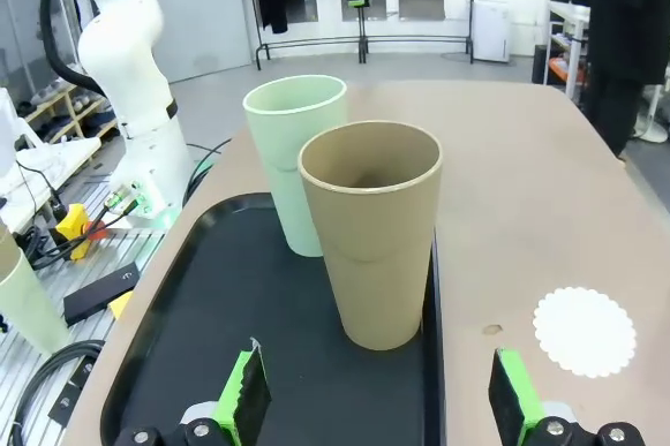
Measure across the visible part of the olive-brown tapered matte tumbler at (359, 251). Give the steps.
Actual size ~ 16.1 cm
Endpoints: (349, 337), (375, 120)
Apparent size = sqrt((375 - 349)**2 + (337 - 120)**2) = 219 px
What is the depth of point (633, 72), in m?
1.572
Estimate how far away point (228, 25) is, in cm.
344.7
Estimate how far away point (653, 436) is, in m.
0.241
